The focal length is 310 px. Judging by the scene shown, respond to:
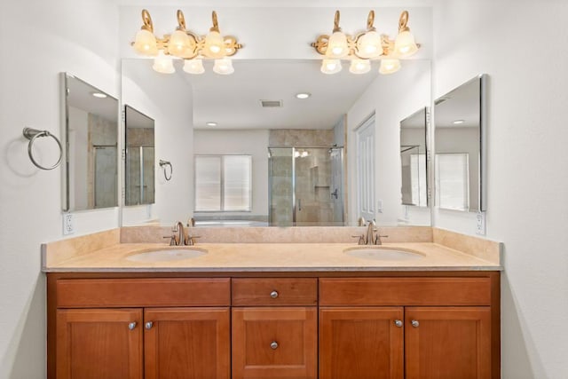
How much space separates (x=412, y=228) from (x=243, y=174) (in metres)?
1.19

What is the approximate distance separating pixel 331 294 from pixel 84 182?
145 cm

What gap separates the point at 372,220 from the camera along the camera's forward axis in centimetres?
211

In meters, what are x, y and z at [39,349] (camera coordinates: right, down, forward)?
(-1.12, 0.73, 1.43)

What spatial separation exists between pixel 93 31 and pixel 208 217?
50.7 inches

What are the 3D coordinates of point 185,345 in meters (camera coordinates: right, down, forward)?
(-0.47, 0.74, 1.47)

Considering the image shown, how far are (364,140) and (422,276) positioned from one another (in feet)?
3.19

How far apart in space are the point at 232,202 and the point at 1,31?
4.44 ft

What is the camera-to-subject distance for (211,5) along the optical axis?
2.03 m

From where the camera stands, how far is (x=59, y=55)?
154cm

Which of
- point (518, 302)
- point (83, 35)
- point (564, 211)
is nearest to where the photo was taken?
point (564, 211)

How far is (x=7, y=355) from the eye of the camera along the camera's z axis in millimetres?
1278

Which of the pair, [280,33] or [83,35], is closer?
[83,35]

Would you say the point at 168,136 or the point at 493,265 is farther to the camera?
the point at 168,136

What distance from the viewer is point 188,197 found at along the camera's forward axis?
2.09 m

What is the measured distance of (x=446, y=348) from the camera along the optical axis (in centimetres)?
148

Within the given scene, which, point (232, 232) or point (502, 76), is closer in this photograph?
point (502, 76)

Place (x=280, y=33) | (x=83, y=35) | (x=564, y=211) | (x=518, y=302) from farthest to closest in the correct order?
(x=280, y=33) > (x=83, y=35) > (x=518, y=302) > (x=564, y=211)

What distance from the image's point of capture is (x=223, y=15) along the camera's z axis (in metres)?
2.04

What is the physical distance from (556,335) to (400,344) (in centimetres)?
59

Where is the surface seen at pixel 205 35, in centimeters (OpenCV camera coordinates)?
(-51, -101, 204)

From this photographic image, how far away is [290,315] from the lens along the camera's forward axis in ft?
4.86

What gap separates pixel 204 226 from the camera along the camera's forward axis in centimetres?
209
